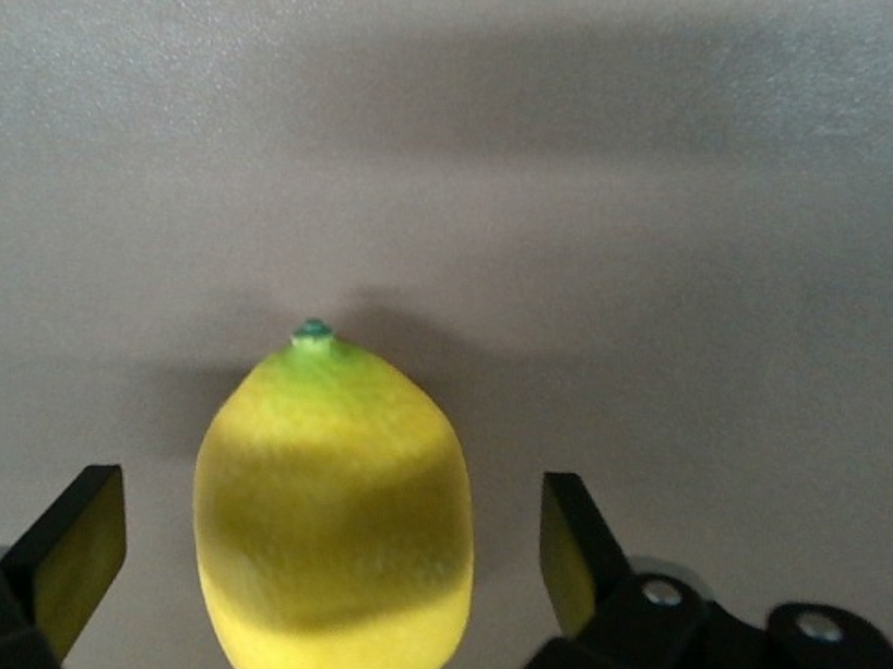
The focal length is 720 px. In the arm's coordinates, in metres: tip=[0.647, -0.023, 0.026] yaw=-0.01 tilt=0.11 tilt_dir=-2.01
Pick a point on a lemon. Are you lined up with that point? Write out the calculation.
Lemon: at (330, 483)
Spot straight below the gripper: (334, 507)
Gap right in the picture ~ 0.003 m
Gap up in the picture ~ 0.023 m
Picture right, in the arm's axes = (cos(yaw), sin(yaw)) = (cos(-0.01), sin(-0.01)) = (1.000, -0.010)
Picture up, in the arm's axes = (-sin(yaw), cos(yaw)) = (0.010, 1.000)
Move = gap right * picture right + gap up * picture up = 0.003 * (1.000, -0.010) + 0.023 * (0.010, 1.000) = (0.003, 0.023) m
Target = tip + move = (0.647, -0.023) + (0.003, 0.023) = (0.650, 0.000) m
Distance to move = sqrt(0.003**2 + 0.023**2) = 0.023 m
Lined up (within 0.02 m)? 0.023 >= 0.02, so no
